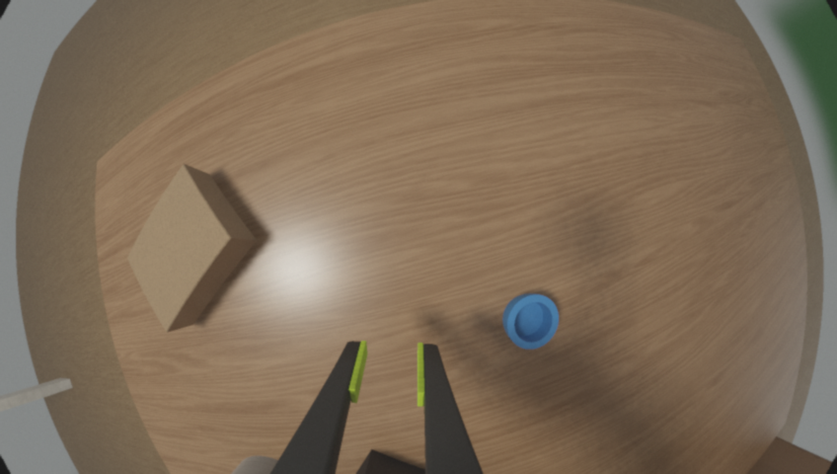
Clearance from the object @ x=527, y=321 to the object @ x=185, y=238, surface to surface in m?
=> 0.191 m
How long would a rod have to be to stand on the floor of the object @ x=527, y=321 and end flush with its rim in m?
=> 0.014 m
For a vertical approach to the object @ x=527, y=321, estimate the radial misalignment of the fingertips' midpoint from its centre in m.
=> 0.090 m
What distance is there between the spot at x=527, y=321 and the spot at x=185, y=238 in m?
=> 0.258 m
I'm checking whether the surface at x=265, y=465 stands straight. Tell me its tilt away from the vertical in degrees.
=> 0 degrees
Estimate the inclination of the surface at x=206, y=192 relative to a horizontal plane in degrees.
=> 89 degrees
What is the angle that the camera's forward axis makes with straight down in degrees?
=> 3 degrees
